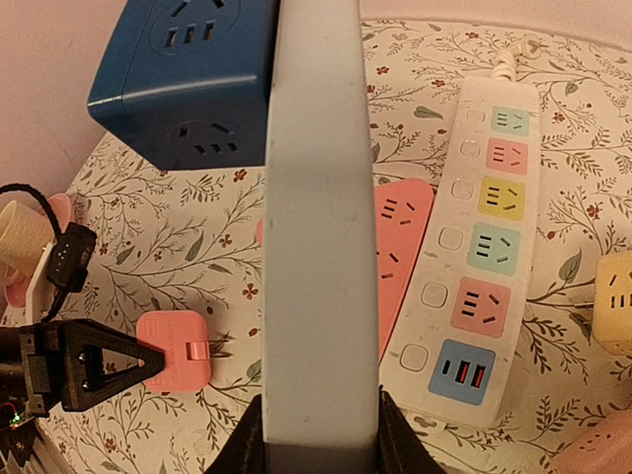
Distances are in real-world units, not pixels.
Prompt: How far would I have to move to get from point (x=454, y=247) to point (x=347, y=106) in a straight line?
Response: 15.9 cm

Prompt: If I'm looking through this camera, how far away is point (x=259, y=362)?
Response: 24.5 cm

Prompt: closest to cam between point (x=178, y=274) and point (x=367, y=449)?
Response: point (x=367, y=449)

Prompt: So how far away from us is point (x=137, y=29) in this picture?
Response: 8.6 cm

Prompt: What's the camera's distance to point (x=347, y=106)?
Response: 8.3 cm

